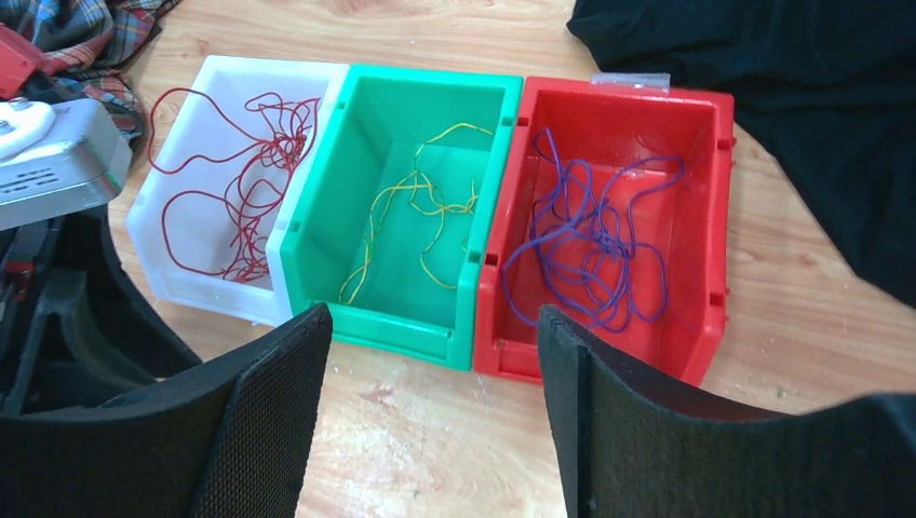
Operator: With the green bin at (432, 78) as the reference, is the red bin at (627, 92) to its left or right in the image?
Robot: right
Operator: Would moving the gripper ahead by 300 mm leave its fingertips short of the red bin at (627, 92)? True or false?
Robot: false
